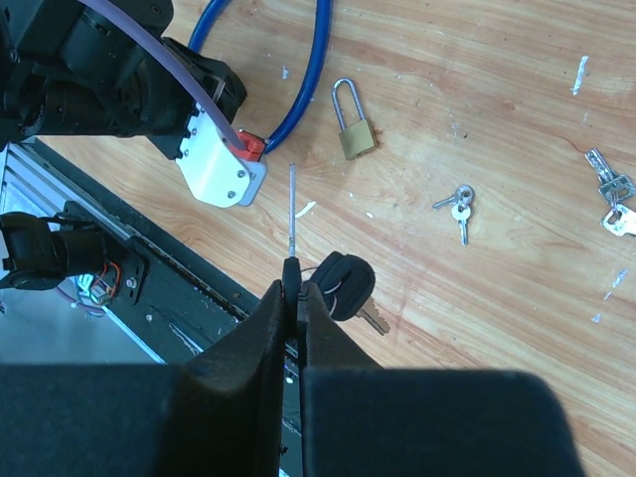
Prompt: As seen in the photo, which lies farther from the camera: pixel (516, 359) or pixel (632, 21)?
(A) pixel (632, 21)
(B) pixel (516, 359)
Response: (B) pixel (516, 359)

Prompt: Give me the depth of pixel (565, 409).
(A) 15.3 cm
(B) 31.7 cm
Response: (B) 31.7 cm

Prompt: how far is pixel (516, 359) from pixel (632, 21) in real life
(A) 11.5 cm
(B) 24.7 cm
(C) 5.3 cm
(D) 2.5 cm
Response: (B) 24.7 cm

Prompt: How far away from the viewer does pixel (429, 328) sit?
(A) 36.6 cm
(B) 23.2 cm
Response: (A) 36.6 cm

